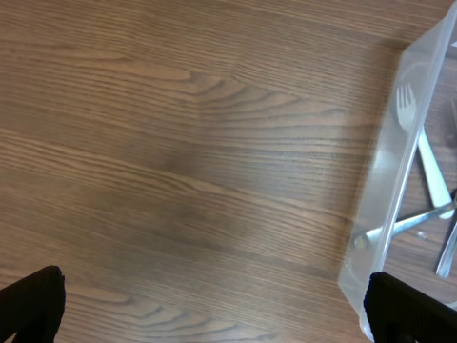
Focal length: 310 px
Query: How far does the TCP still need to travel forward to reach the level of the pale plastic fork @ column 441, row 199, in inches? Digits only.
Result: 9.3
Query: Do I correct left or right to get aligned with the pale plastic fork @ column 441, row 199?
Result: right
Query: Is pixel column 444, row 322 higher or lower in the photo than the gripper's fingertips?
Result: lower
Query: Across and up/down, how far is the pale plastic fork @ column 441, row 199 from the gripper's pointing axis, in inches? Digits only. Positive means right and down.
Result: (10.3, 4.5)
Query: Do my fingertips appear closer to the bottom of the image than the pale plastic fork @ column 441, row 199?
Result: yes
